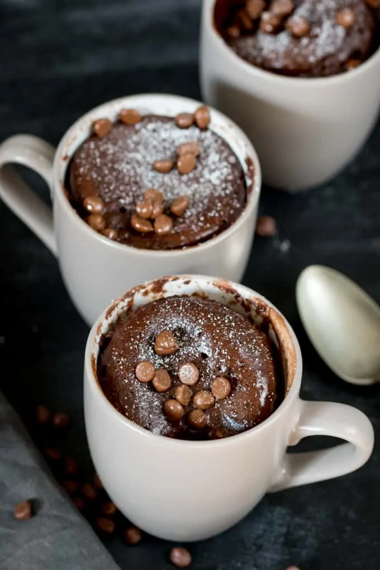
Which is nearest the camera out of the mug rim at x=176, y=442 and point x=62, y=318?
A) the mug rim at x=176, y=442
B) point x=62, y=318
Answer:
A
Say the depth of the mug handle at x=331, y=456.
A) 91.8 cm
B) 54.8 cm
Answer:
B
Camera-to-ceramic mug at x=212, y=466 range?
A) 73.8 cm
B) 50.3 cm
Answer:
B
